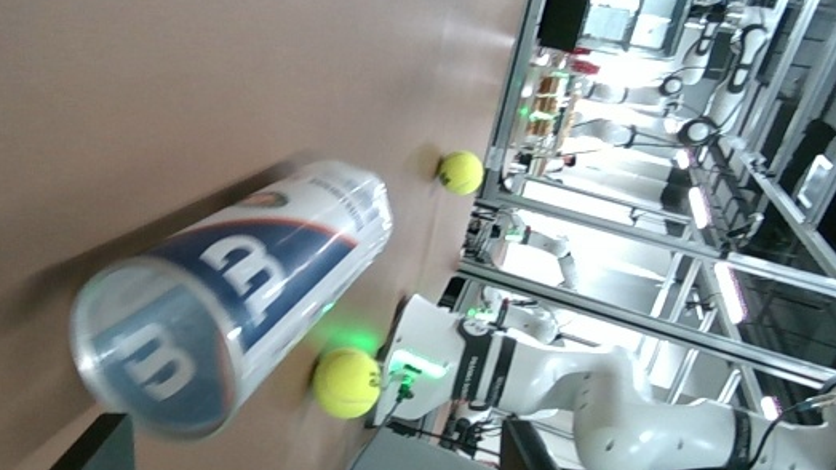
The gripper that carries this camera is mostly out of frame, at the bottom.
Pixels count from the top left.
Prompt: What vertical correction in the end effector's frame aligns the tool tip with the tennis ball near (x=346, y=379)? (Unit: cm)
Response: It's 12.3 cm down.

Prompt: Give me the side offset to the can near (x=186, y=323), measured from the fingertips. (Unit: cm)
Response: Around 5.3 cm left.

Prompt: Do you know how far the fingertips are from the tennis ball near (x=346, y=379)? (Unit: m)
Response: roughly 0.424 m

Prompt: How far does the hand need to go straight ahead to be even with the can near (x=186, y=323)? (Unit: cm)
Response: Looks like 6.6 cm.

